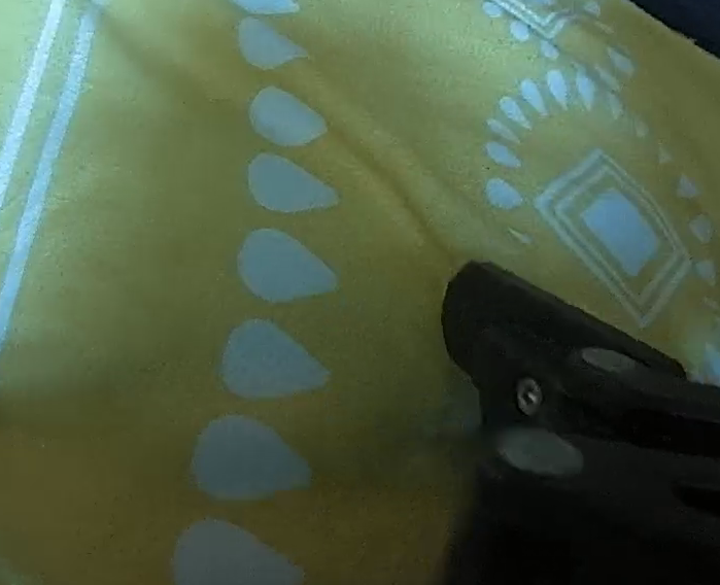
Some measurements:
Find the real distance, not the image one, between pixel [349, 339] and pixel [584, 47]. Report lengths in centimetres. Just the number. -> 12.8
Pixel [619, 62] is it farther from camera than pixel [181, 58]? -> yes
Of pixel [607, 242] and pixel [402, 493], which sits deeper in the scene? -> pixel [607, 242]
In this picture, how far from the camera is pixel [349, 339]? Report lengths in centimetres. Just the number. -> 11.3
